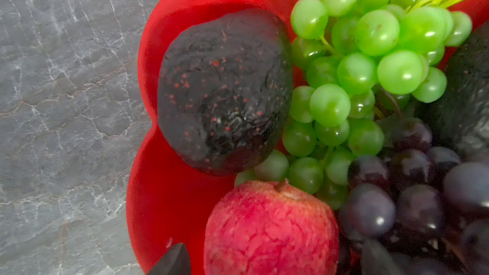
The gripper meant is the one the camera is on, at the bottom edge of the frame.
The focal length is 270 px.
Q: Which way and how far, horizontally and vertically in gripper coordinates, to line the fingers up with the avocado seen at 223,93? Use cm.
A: 1.5 centimetres to the left; 5.0 centimetres up
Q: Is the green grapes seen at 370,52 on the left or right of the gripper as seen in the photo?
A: right
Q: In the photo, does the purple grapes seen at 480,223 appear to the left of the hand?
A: no
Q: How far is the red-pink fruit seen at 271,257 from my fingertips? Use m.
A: 0.010 metres
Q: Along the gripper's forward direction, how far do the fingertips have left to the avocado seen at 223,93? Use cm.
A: 2.5 centimetres
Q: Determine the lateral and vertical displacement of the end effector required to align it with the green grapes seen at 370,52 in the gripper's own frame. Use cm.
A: 4.7 centimetres to the right; 5.6 centimetres up
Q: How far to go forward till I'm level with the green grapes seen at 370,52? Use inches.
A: 2.1 inches
